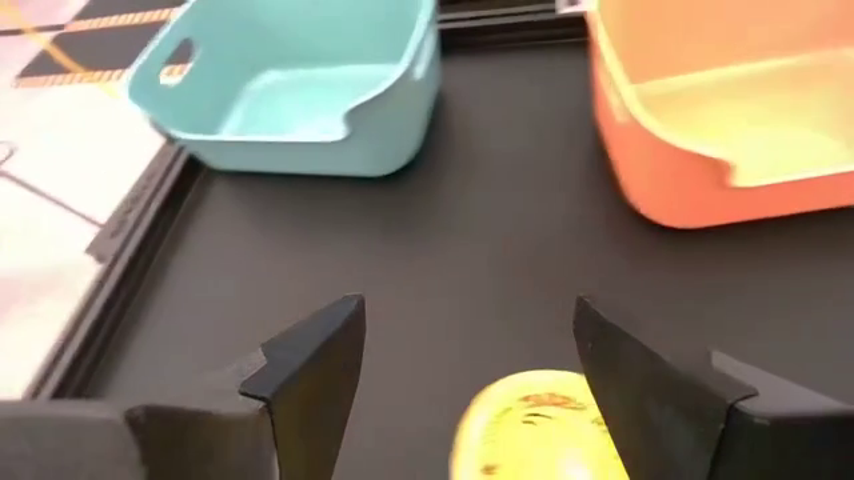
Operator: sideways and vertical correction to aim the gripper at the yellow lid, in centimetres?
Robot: Right 1.7 centimeters; down 3.0 centimeters.
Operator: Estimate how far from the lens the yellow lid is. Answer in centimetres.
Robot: 11.4 centimeters.
